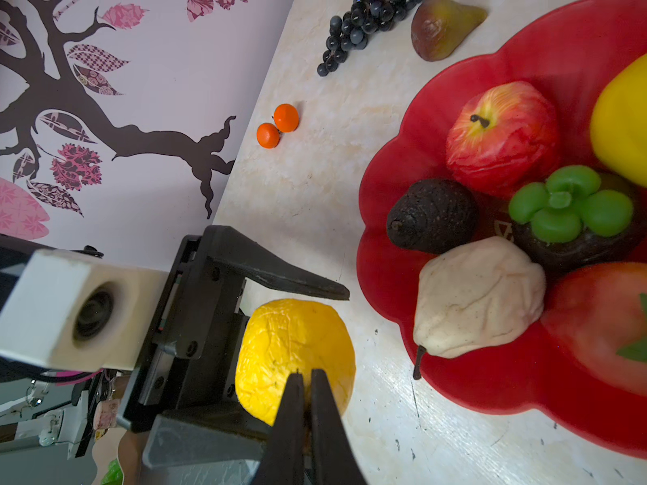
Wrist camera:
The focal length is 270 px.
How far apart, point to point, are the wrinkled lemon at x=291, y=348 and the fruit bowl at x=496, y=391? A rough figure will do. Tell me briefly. 14 centimeters or so.
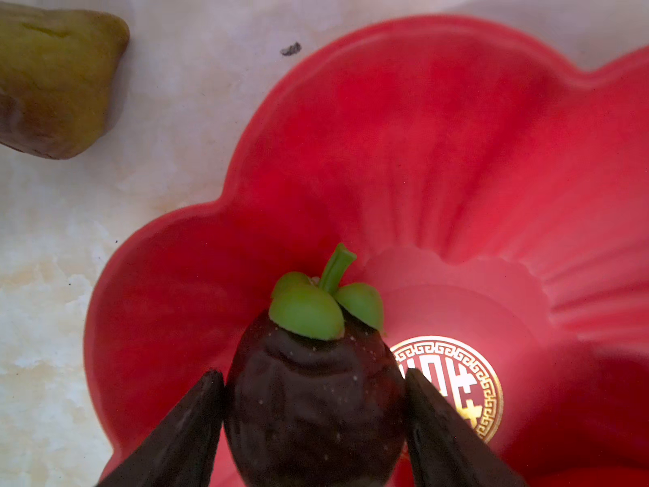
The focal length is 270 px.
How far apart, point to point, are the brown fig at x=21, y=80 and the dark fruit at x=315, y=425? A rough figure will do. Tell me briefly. 13 centimeters or so.
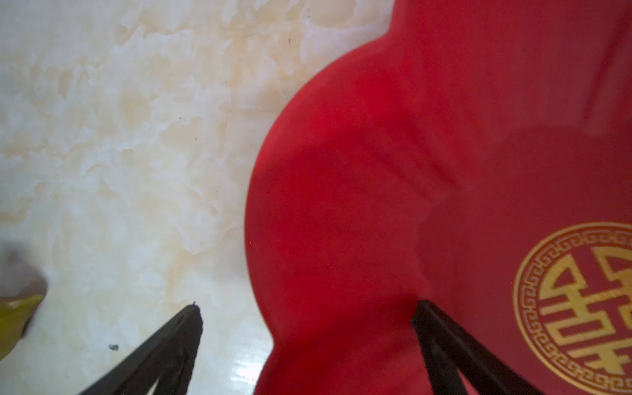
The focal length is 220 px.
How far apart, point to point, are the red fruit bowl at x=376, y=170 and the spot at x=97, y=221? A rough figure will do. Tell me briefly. 18 centimeters or so.
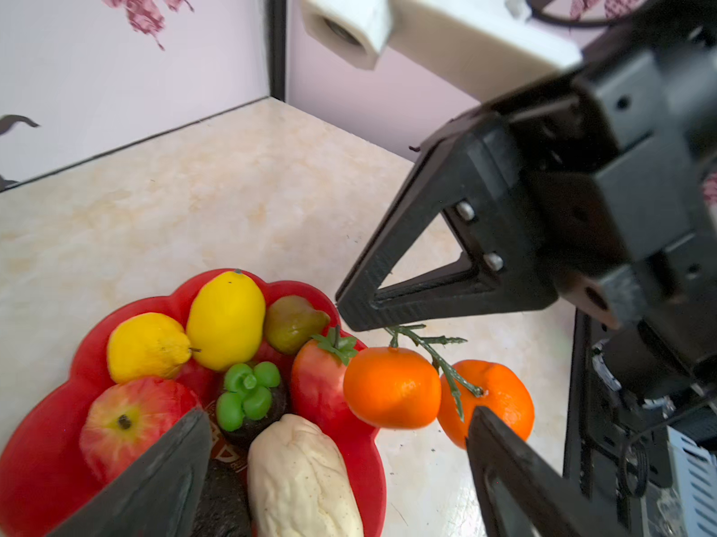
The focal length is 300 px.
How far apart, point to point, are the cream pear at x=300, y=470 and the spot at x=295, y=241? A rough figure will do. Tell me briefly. 28 centimeters or so.
